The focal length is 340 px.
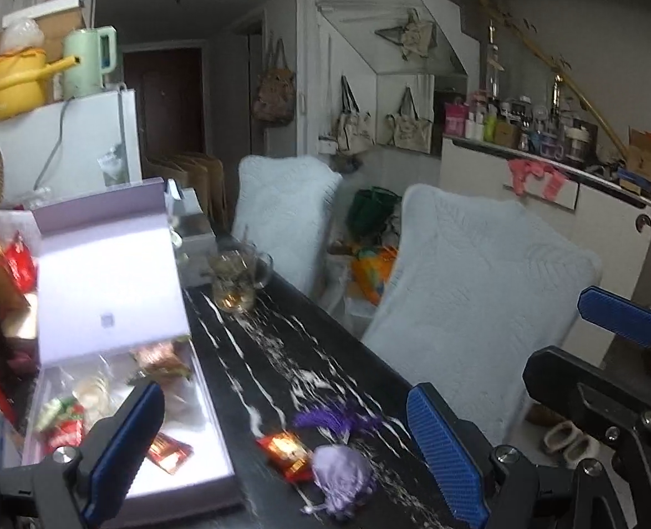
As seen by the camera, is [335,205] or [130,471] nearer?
[130,471]

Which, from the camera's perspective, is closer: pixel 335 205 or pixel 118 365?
pixel 118 365

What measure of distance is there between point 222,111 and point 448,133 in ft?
8.497

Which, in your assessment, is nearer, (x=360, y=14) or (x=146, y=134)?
(x=360, y=14)

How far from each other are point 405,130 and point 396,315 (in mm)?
2085

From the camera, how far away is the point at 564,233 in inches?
48.50

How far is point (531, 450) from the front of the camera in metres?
1.052

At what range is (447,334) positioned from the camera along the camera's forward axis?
63.2 centimetres

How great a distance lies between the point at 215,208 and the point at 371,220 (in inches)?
46.36

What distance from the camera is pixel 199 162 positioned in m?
1.313

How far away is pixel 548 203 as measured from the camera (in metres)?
1.255

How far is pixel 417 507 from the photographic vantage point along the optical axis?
0.273 meters

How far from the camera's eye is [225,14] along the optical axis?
2314 millimetres

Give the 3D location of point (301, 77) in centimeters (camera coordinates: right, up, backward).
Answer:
(-11.1, 114.9, -186.3)

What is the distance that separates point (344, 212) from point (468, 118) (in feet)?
3.695

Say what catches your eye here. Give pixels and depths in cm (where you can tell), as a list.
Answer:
- small purple pouch (342, 477): 27.2 cm
- fridge (73, 148): 80.3 cm
- red snack packet (284, 452): 30.2 cm
- glass mug (237, 275)
- lilac gift box (195, 488): 23.3 cm
- purple feathery tuft (333, 420): 36.5 cm

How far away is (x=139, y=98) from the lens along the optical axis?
3022 mm

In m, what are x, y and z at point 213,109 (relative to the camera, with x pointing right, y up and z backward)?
(-1.210, 1.787, -3.438)
